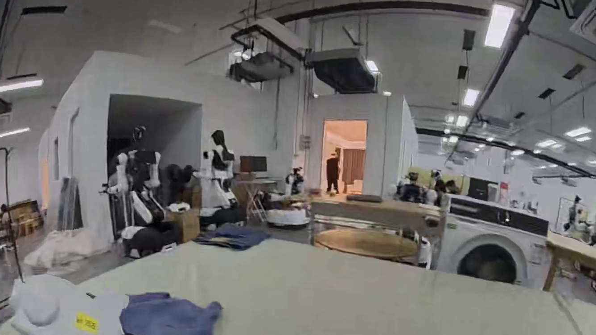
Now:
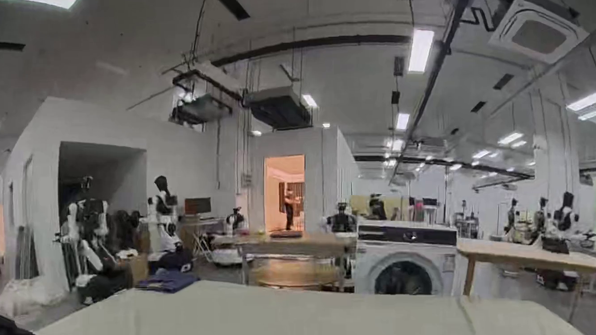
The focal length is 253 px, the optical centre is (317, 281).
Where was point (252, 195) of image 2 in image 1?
[309, 157]
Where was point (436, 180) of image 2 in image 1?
[495, 163]
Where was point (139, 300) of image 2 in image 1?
[201, 256]
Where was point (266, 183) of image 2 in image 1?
[324, 147]
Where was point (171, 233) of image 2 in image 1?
[226, 189]
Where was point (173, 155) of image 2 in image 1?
[229, 112]
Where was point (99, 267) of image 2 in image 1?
[148, 220]
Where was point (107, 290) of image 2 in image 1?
[156, 243]
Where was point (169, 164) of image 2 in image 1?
[225, 120]
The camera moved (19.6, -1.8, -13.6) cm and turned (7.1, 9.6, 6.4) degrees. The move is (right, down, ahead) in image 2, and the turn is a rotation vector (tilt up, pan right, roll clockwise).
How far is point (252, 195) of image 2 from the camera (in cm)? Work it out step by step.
Match in image 1: (309, 157)
Lens distortion: too large to triangulate
Depth ≈ 631.3 cm
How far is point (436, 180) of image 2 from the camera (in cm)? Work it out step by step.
Match in image 1: (495, 163)
Lens distortion: too large to triangulate
Depth ≈ 708.1 cm
